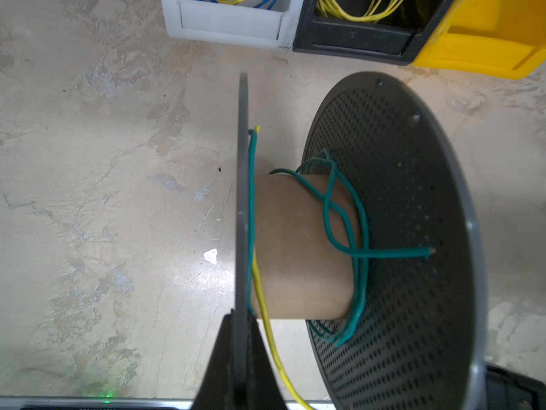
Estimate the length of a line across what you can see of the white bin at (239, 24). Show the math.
True size ≈ 12.0 cm
Opposite edges: (165, 24), (297, 24)
Size in the image = 297 − 165 = 132 px
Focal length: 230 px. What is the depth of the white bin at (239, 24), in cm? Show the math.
Distance = focal length × true size / size in the image = 230 × 12.0 / 132 = 20.9 cm
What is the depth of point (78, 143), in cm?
25.4
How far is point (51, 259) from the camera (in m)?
0.266
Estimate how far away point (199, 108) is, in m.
0.254
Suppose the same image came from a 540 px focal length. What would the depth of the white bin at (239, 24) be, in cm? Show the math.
Distance = focal length × true size / size in the image = 540 × 12.0 / 132 = 49.1 cm
